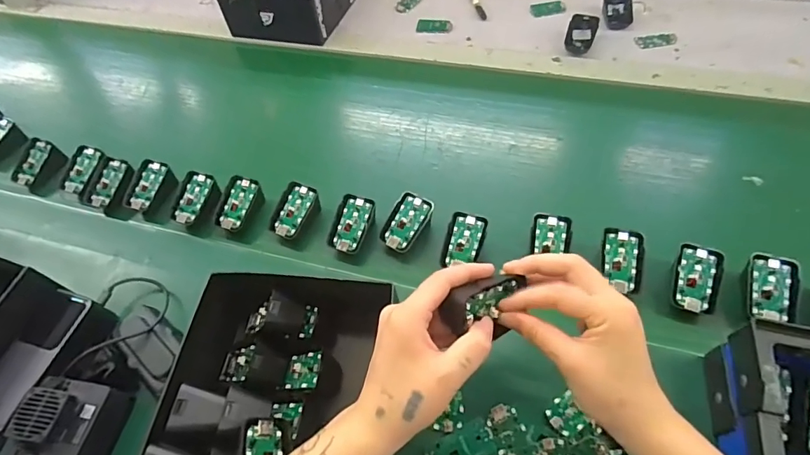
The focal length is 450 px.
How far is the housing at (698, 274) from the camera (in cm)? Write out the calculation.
Edge pixels: (703, 247), (688, 311)
Actual size ≈ 6.7 cm
Size in pixels = √((703 − 688)² + (311 − 247)²) = 66 px
Distance from the camera = focal length × actual size ÷ size in pixels = 450 × 6.7 ÷ 66 = 45.7 cm
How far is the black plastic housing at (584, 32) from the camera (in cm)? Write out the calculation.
Edge pixels: (587, 14), (574, 56)
Actual size ≈ 7.1 cm
Size in pixels = √((587 − 574)² + (56 − 14)²) = 44 px
Distance from the camera = focal length × actual size ÷ size in pixels = 450 × 7.1 ÷ 44 = 72.6 cm
